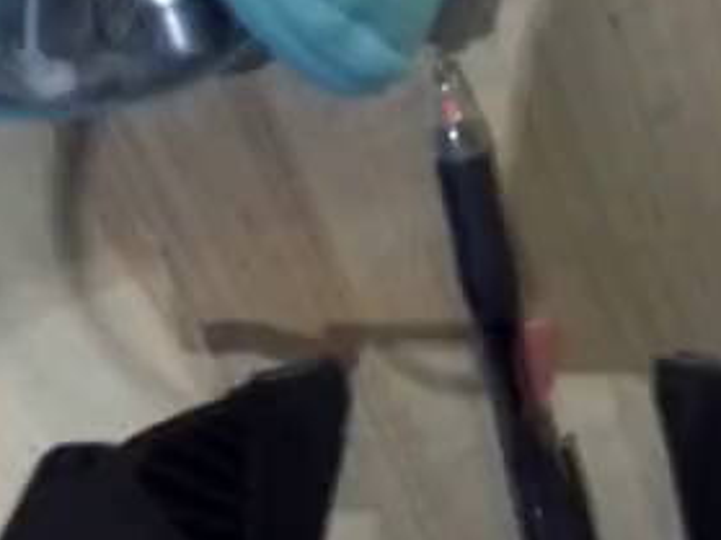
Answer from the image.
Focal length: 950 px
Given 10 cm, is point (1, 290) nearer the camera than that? No.
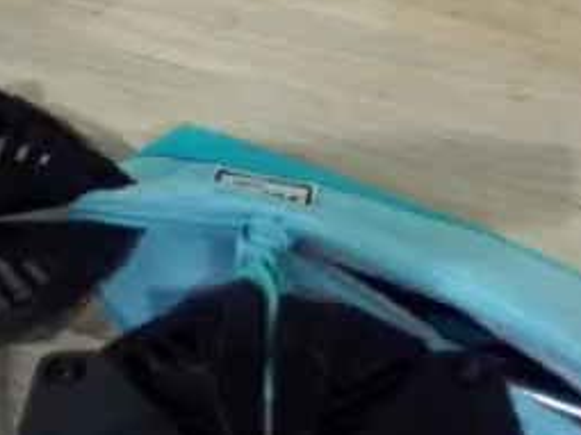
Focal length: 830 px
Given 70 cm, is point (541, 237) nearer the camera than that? Yes.
